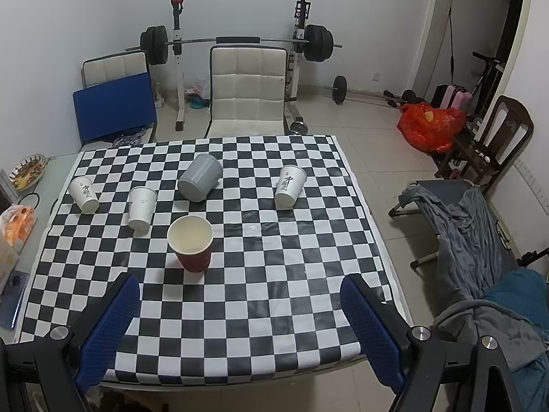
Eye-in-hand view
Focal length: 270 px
Q: Taking the white paper cup seen at (291, 181) as the fixed target, in which direction, right or left, must the grey cup seen at (195, 182) travel within the frame?
A. right
B. left
A: A
Q: To land on the checkered cloth seen at (262, 314), should the grey cup seen at (195, 182) move up or down on screen?
A. down
B. up
A: A
Q: Which direction on screen, down or up, brings the checkered cloth seen at (262, 314) to the white paper cup seen at (291, 181)?
A. up
B. down
A: A
